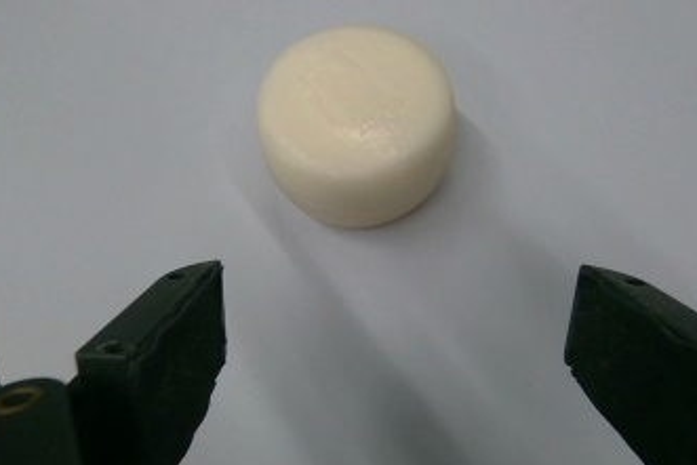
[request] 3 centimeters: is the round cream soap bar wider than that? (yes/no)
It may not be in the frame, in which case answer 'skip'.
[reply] yes
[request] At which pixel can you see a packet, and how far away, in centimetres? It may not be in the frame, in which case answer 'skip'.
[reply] skip
